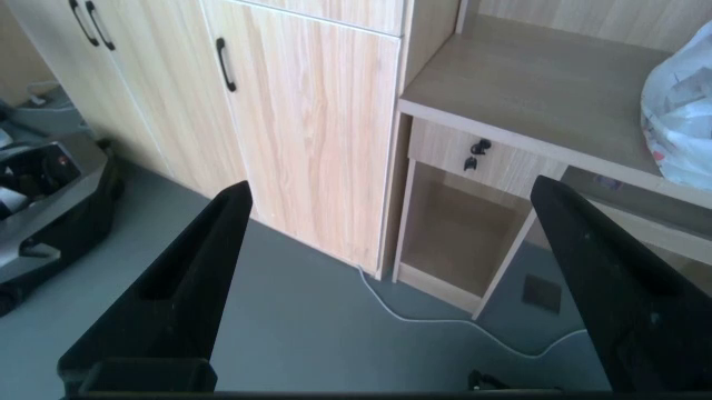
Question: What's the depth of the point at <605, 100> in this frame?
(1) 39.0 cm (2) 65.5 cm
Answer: 2

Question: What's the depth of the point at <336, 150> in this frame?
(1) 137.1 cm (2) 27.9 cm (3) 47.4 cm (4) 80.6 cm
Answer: 4

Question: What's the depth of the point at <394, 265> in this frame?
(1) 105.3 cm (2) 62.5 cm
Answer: 1

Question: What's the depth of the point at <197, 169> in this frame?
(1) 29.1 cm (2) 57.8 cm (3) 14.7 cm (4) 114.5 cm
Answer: 4

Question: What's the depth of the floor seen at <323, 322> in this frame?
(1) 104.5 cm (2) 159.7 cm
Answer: 1

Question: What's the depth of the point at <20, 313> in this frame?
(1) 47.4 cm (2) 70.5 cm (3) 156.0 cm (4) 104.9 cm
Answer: 4

